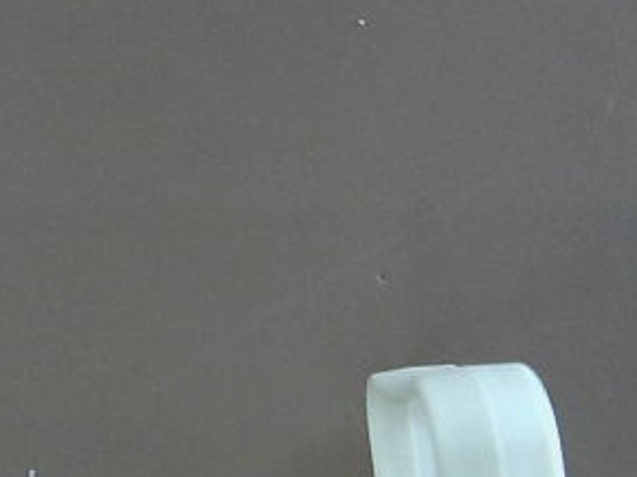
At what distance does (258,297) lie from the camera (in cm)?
23.4

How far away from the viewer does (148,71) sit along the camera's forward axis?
0.239 meters

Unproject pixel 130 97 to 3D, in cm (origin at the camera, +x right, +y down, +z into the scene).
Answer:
(-4.3, -3.2, 23.8)

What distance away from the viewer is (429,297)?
0.237 meters

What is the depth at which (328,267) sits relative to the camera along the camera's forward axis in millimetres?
236

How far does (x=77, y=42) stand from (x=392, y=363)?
4.05 inches

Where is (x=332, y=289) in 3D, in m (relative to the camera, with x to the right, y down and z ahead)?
(0.003, 0.012, 0.236)

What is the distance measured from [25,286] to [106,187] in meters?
0.029

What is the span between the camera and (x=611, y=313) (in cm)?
24.1

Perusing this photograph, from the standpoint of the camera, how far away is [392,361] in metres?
0.234

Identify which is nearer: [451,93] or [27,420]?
[27,420]

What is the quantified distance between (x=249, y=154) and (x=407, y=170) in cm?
3.7

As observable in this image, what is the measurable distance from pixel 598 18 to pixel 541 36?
0.014 metres

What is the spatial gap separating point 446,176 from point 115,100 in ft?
0.257

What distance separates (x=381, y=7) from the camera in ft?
0.808

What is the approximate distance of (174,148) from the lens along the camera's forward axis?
23.7 centimetres

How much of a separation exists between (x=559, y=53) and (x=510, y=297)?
59mm

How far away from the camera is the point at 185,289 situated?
0.232 metres

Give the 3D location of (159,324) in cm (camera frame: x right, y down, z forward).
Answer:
(-3.6, 1.9, 23.1)
